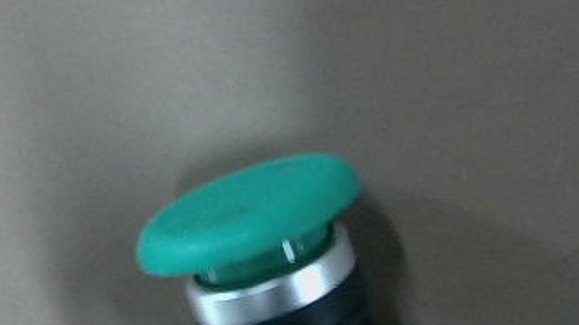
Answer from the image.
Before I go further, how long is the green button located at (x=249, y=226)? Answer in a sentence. From one end to the other, the green button located at (x=249, y=226) is roughly 0.04 metres.
